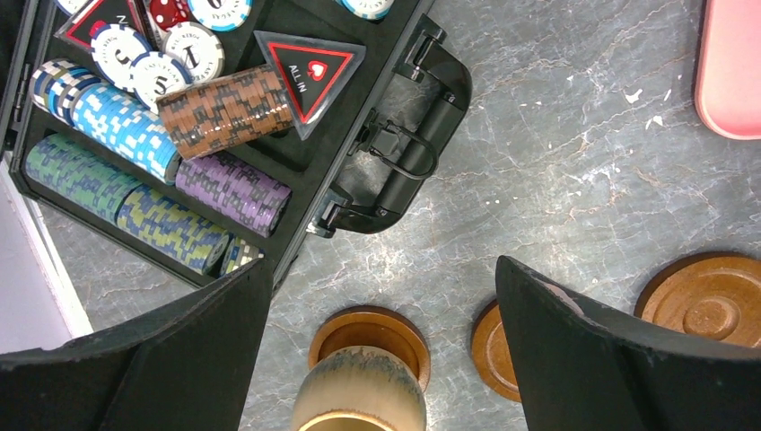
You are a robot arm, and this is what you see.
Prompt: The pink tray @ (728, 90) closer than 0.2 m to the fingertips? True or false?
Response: false

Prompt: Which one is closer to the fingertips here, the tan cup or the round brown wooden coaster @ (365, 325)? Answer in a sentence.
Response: Closer one's the tan cup.

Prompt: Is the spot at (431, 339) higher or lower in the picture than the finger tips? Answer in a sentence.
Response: The spot at (431, 339) is lower in the picture.

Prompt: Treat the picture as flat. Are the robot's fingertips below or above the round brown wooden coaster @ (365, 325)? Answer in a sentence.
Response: The robot's fingertips appear above the round brown wooden coaster @ (365, 325) in the picture.

